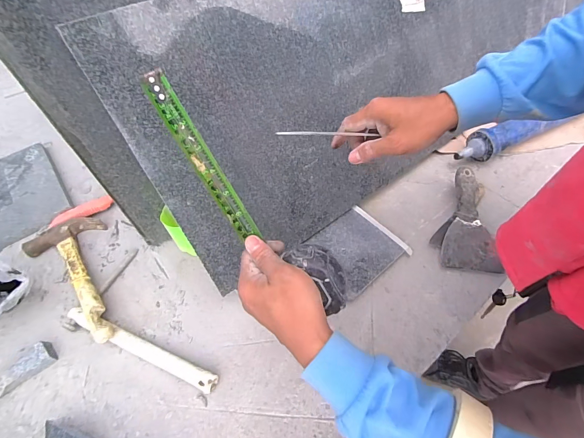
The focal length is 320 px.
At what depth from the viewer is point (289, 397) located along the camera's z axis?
425 mm

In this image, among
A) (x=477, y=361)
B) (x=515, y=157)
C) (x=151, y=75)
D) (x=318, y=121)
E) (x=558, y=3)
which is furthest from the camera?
(x=477, y=361)

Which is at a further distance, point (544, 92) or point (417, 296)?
point (417, 296)

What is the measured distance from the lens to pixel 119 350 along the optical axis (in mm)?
477

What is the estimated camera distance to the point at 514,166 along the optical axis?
62.9 centimetres

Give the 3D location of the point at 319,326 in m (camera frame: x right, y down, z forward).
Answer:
(0.025, 0.093, 0.278)

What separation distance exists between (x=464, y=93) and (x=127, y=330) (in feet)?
1.796

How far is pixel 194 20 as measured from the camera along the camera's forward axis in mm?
349

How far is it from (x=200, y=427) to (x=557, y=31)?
60.2 centimetres

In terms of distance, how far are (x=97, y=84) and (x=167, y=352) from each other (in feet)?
1.142

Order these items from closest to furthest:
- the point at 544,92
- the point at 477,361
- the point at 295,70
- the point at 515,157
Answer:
the point at 544,92 < the point at 295,70 < the point at 515,157 < the point at 477,361

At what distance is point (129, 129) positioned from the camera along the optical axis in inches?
13.70

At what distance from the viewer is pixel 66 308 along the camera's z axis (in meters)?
0.528

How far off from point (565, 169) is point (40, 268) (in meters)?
0.742

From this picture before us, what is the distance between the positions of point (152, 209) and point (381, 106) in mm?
378

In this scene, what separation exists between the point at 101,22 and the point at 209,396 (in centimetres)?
45.2

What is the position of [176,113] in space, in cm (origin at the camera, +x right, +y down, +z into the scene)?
(-10.4, -9.6, 28.9)

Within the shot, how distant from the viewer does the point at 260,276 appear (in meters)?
0.319

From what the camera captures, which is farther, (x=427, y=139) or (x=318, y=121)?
(x=318, y=121)

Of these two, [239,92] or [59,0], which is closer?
[59,0]

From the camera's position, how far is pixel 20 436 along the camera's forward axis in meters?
0.427

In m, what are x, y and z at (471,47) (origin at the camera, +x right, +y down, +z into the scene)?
(0.358, -0.341, 0.609)

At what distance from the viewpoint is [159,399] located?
1.433ft
